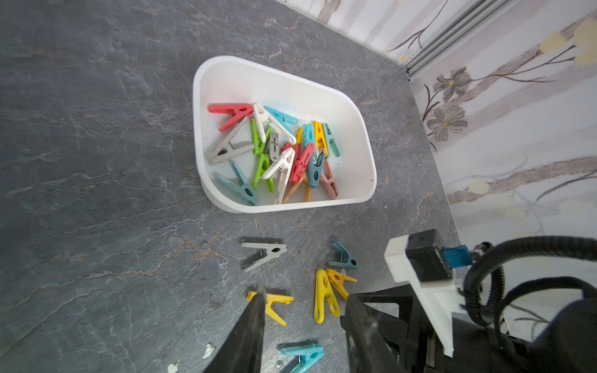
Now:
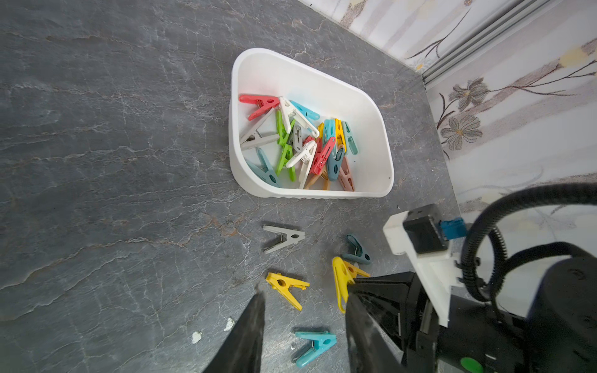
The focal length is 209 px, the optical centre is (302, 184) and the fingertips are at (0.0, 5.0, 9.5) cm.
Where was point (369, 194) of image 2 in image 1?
[353, 200]
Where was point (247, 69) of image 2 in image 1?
[212, 78]
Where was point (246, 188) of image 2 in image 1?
[219, 206]
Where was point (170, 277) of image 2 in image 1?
[139, 309]
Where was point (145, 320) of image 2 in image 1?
[112, 359]
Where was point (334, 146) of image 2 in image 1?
[314, 150]
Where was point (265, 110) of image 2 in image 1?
[237, 119]
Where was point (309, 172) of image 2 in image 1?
[288, 181]
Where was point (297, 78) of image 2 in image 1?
[270, 83]
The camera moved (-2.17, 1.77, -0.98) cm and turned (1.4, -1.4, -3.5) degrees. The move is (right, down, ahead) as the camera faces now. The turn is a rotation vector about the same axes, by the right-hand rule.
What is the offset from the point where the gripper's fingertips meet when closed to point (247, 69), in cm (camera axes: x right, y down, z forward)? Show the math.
Match in image 1: (212, 78)
Lens distortion: small
Corrected for the turn = (212, 78) rotated by (-1.4, 1.4, 3.5) degrees = (225, 80)
Parallax in x = 225 − 247 = -22 px
Pixels from centre = 225 − 302 = -77 px
Depth = (focal length × move right − pixels from centre × move ahead) ÷ parallax = (209 × (-2.17) − (-77) × (-0.98)) ÷ (-22) = (-453.53 − 75.46) ÷ (-22) = -528.99 ÷ (-22) = 24.0 cm
Right of the camera ≈ -6.5 cm
Down from the camera ≈ -12.4 cm
Offset = (right, down, depth) − fingertips = (-6.5, -12.4, 24.0) − (0.0, 5.0, 9.5) = (-6.5, -17.4, 14.5) cm
If I closed now, would that point be between the fingertips? no
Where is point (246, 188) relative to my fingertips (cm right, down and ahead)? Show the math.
Match in image 1: (219, 206)
Lens distortion: small
Corrected for the turn = (219, 206) rotated by (-1.4, 1.4, 3.5) degrees = (223, 206)
Parallax in x = 223 − 246 = -23 px
Pixels from centre = 223 − 302 = -79 px
Depth = (focal length × move right − pixels from centre × move ahead) ÷ parallax = (209 × (-2.17) − (-79) × (-0.98)) ÷ (-23) = (-453.53 − 77.42) ÷ (-23) = -530.95 ÷ (-23) = 23.1 cm
Right of the camera = (x − centre x) × depth ÷ focal length = (246 − 302) × 23.1 ÷ 209 = -6.2 cm
Down from the camera = (y − centre y) × depth ÷ focal length = (188 − 184) × 23.1 ÷ 209 = 0.4 cm
Offset = (right, down, depth) − fingertips = (-6.2, 0.4, 23.1) − (0.0, 5.0, 9.5) = (-6.2, -4.6, 13.6) cm
If I closed now, would that point be between the fingertips? no
